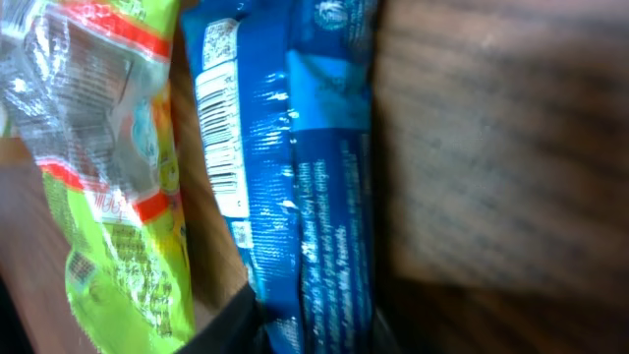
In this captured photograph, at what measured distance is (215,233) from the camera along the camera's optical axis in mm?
137

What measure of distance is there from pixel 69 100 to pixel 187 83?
0.044 m

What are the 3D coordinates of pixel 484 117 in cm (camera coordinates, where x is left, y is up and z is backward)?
(-4.1, 1.4, -7.5)

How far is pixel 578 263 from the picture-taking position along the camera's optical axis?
68 mm

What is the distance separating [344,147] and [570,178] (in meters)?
0.048

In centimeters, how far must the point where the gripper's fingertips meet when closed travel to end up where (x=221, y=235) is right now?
5.5

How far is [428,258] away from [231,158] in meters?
0.058

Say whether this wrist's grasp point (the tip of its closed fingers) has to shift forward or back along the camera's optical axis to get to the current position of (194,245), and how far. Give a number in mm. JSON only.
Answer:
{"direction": "forward", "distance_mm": 52}

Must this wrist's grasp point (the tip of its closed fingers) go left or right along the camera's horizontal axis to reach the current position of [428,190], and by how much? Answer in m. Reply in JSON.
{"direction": "right", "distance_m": 0.031}

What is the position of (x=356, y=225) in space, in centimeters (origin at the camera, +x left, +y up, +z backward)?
(-1.0, -1.2, -7.4)

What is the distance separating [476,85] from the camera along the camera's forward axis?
7.5 centimetres

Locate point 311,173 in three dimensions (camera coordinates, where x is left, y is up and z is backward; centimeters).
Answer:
(0.0, 0.0, -7.1)

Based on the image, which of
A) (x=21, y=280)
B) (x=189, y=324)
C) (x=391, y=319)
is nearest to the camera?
(x=391, y=319)

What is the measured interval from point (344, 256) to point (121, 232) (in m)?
0.099

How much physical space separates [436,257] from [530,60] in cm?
5.1

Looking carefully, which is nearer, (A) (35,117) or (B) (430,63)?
(B) (430,63)

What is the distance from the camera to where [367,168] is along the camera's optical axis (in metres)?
0.078

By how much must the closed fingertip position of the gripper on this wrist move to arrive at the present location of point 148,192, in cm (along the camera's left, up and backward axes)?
(6.2, 2.9, -2.6)

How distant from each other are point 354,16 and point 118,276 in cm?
13.7

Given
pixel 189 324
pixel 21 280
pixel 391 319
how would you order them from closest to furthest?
pixel 391 319
pixel 189 324
pixel 21 280

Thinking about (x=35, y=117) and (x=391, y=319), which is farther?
(x=35, y=117)

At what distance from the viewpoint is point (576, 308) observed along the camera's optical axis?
69 millimetres

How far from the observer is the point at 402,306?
92mm

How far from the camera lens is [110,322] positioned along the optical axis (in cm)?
14.8

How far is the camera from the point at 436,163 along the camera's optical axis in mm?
82

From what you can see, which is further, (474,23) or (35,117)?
(35,117)

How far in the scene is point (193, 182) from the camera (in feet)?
0.465
